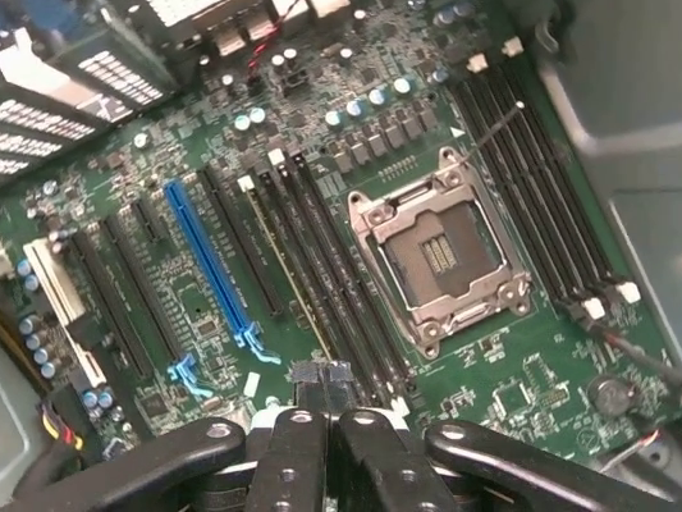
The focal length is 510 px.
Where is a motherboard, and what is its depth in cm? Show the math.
Position in the image: (361, 201)
Edge pixels: (81, 393), (572, 155)
Size in the image = sqrt((572 - 81)^2 + (393 - 155)^2) = 546 px
Actual size: about 30.6 cm
Distance from the camera = focal length * actual size / size in the image = 510 * 30.6 / 546 = 28.6 cm
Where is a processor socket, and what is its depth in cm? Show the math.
Position in the image: (438, 248)
Edge pixels: (408, 186), (475, 323)
Size in the image = sqrt((475 - 408)^2 + (323 - 186)^2) = 153 px
Actual size: about 8.4 cm
Distance from the camera = focal length * actual size / size in the image = 510 * 8.4 / 153 = 28.0 cm
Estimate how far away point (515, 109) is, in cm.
27.2
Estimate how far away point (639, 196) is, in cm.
24.6
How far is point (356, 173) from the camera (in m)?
0.280
